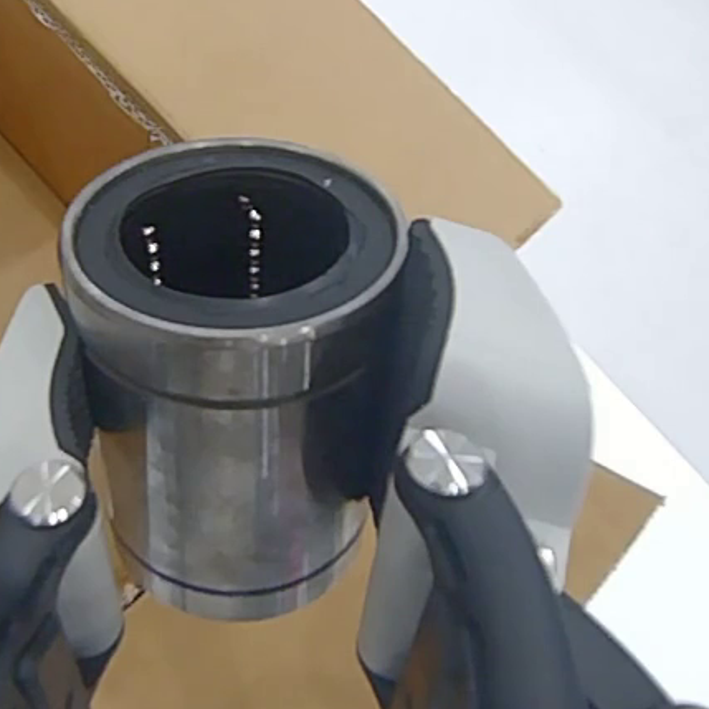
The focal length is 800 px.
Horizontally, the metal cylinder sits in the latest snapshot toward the left.
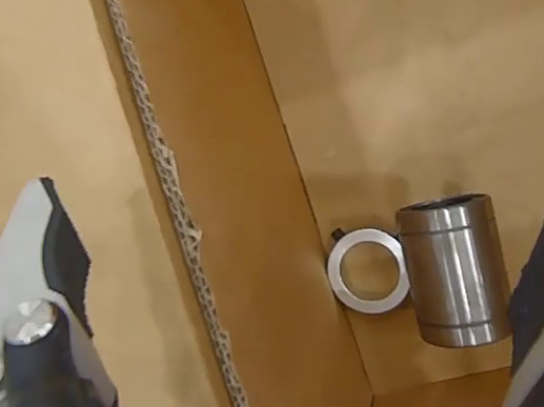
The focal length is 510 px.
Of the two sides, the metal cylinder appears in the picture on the right.
